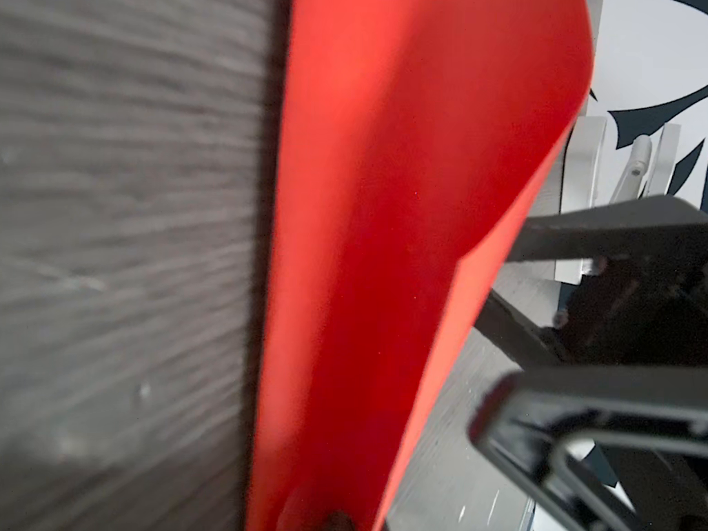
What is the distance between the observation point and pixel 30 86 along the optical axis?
40 mm

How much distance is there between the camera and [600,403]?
76mm

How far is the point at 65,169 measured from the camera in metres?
0.04

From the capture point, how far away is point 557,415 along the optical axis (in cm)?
8.1

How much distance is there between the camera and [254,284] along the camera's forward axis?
6.9 cm

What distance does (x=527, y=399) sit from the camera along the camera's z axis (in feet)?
0.26

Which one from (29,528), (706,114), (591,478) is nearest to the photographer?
(29,528)

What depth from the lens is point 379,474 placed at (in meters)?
0.08

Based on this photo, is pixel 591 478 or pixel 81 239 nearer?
pixel 81 239

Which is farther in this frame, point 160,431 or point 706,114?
point 706,114

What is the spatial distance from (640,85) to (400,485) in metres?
0.57

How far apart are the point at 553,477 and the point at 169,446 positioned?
0.07m

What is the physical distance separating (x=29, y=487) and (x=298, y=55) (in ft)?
0.19

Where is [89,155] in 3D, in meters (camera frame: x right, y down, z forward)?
(-0.026, -0.010, 0.045)

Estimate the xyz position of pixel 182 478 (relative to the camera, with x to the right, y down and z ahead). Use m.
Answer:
(-0.024, 0.027, 0.062)

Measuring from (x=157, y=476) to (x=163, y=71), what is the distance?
0.05 metres

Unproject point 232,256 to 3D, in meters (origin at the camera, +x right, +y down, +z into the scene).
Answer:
(-0.017, -0.001, 0.064)

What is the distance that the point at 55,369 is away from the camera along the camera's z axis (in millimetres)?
45

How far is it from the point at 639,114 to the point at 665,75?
0.04 m

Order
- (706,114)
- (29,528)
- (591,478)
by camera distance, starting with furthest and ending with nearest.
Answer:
(706,114) → (591,478) → (29,528)

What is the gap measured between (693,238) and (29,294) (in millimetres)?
151

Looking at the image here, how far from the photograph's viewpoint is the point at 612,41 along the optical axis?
1.812 feet

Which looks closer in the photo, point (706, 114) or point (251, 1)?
point (251, 1)
